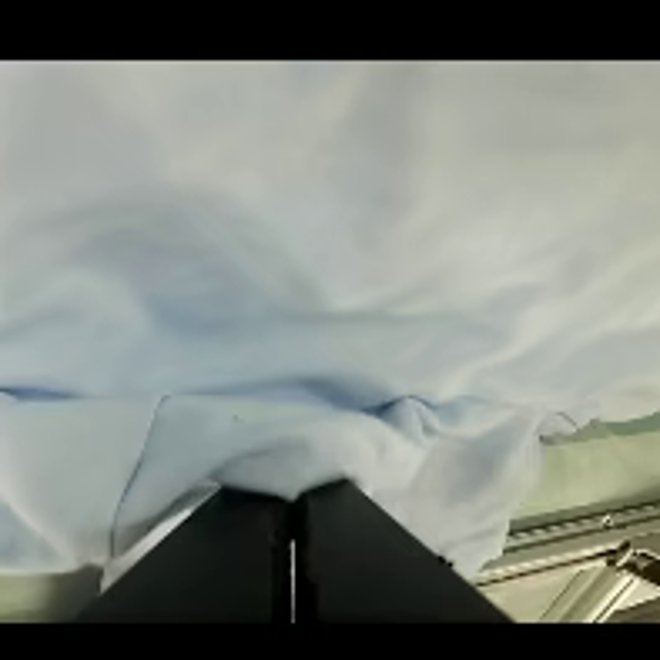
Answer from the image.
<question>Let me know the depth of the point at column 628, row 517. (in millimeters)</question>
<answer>397 millimeters</answer>
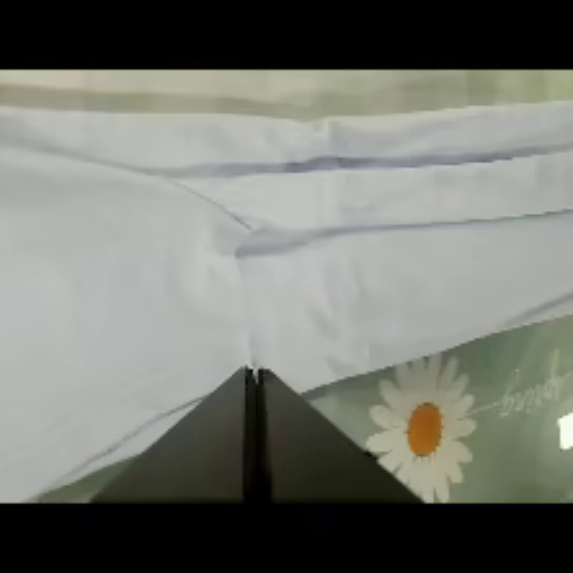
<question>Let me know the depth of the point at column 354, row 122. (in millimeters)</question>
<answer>420 millimeters</answer>
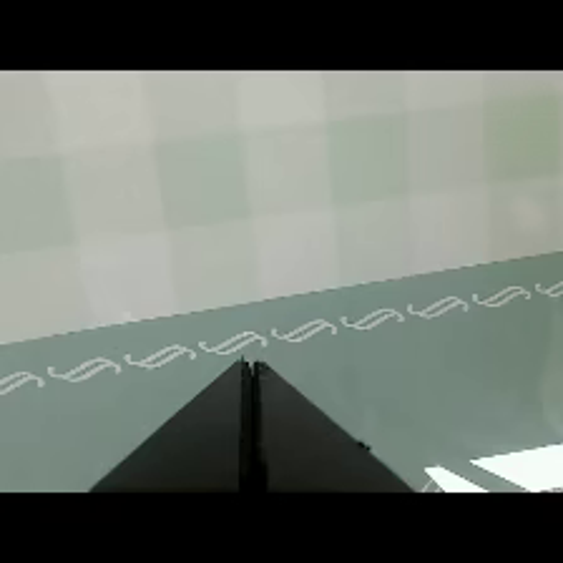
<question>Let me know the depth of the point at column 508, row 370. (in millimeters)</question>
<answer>318 millimeters</answer>
